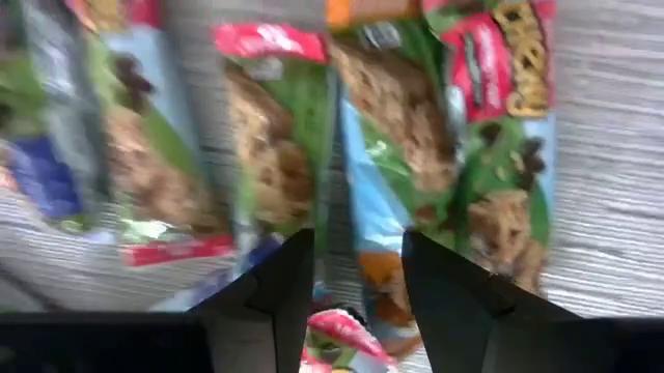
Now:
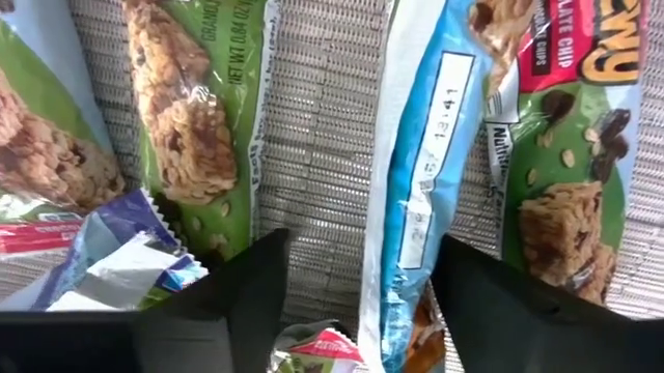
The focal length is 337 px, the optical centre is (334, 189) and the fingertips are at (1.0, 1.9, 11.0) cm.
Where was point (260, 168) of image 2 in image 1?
[330, 191]
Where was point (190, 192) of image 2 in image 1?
[279, 214]
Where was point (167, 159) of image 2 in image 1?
[261, 190]
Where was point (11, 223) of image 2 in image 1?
[144, 244]
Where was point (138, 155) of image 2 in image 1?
[236, 188]
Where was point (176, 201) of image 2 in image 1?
[268, 221]
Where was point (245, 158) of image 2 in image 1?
[319, 185]
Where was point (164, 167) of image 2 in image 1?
[259, 196]
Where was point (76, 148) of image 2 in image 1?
[191, 187]
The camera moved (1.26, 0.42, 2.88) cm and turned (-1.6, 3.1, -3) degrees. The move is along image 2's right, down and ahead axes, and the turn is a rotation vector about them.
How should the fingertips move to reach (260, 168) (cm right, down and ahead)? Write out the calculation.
In image 1: (330, 191)
Lens distortion: small
Without the rotation = (330, 191) rotated by (1.6, -3.1, 3) degrees = (312, 181)
Disparity in x = 312 - 260 = 52 px
Pixels from centre = 312 - 334 = -22 px
Depth = (focal length * move right - pixels from centre * move ahead) / disparity = (337 * 1.26 - (-22) * 2.88) / 52 = (424.62 - (-63.36)) / 52 = 487.98 / 52 = 9.4 cm
Right of the camera = (x - centre x) * depth / focal length = (260 - 334) * 9.4 / 337 = -2.1 cm
Down from the camera = (y - centre y) * depth / focal length = (168 - 189) * 9.4 / 337 = -0.6 cm
From the fingertips = (right, down, depth) - fingertips = (-2.1, -0.6, 9.4) - (1.0, 1.9, 11.0) = (-3.1, -2.5, -1.6) cm
Is that point where the fingertips would close? no
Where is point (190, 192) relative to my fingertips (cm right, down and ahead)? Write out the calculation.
In image 1: (279, 214)
Lens distortion: small
Without the rotation = (279, 214) rotated by (1.6, -3.1, 3) degrees = (259, 201)
Disparity in x = 259 - 190 = 69 px
Pixels from centre = 259 - 334 = -75 px
Depth = (focal length * move right - pixels from centre * move ahead) / disparity = (337 * 1.26 - (-75) * 2.88) / 69 = (424.62 - (-216)) / 69 = 640.62 / 69 = 9.3 cm
Right of the camera = (x - centre x) * depth / focal length = (190 - 334) * 9.3 / 337 = -4.0 cm
Down from the camera = (y - centre y) * depth / focal length = (192 - 189) * 9.3 / 337 = 0.1 cm
From the fingertips = (right, down, depth) - fingertips = (-4.0, 0.1, 9.3) - (1.0, 1.9, 11.0) = (-5.0, -1.8, -1.7) cm
Is that point where the fingertips would close? no
